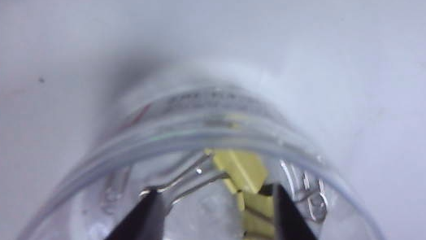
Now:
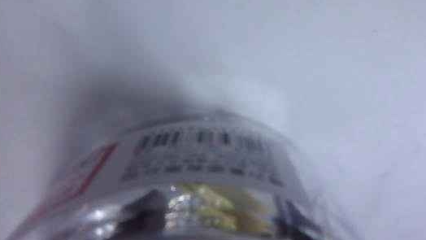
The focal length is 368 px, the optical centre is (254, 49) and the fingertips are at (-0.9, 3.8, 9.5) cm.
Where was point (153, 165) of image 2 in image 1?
[183, 105]
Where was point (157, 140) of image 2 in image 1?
[182, 97]
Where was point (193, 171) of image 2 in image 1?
[212, 107]
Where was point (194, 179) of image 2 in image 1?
[213, 109]
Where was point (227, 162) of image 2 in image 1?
[234, 104]
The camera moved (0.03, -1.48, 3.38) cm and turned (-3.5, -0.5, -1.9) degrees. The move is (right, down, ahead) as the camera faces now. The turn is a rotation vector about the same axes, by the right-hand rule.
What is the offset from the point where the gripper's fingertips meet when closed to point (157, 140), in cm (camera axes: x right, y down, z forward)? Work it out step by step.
In image 1: (182, 97)
Lens distortion: small
With the camera's turn undone = (182, 97) rotated by (3.5, 0.5, 1.9) degrees = (185, 72)
Shift in y = 72 − 140 = -68 px
Pixels from centre = 72 − 49 = 23 px
Depth = (focal length × move down − pixels from centre × move ahead) / shift = (368 × (-1.48) − 23 × 3.38) / (-68) = (-544.64 − 77.74) / (-68) = -622.38 / (-68) = 9.2 cm
Right of the camera = (x − centre x) × depth / focal length = (157 − 254) × 9.2 / 368 = -2.4 cm
Down from the camera = (y − centre y) × depth / focal length = (140 − 49) × 9.2 / 368 = 2.3 cm
Offset = (right, down, depth) − fingertips = (-2.4, 2.3, 9.2) − (-0.9, 3.8, 9.5) = (-1.5, -1.5, -0.3) cm
Is that point where the fingertips would close? maybe
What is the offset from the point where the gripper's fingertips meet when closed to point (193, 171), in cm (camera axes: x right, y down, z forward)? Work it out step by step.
In image 1: (212, 107)
Lens distortion: small
With the camera's turn undone = (212, 107) rotated by (3.5, 0.5, 1.9) degrees = (214, 83)
Shift in y = 83 − 171 = -88 px
Pixels from centre = 83 − 49 = 34 px
Depth = (focal length × move down − pixels from centre × move ahead) / shift = (368 × (-1.48) − 34 × 3.38) / (-88) = (-544.64 − 114.92) / (-88) = -659.56 / (-88) = 7.5 cm
Right of the camera = (x − centre x) × depth / focal length = (193 − 254) × 7.5 / 368 = -1.2 cm
Down from the camera = (y − centre y) × depth / focal length = (171 − 49) × 7.5 / 368 = 2.5 cm
Offset = (right, down, depth) − fingertips = (-1.2, 2.5, 7.5) − (-0.9, 3.8, 9.5) = (-0.3, -1.3, -2.0) cm
Is that point where the fingertips would close? no
